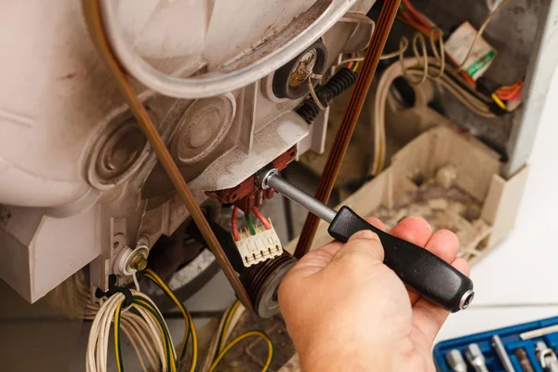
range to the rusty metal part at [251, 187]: 841 millimeters.
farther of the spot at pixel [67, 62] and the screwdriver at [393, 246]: The screwdriver at [393, 246].
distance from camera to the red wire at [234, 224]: 857 millimeters.
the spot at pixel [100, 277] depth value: 832 millimeters.
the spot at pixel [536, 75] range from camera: 992 millimeters.
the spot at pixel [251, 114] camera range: 803 millimeters.
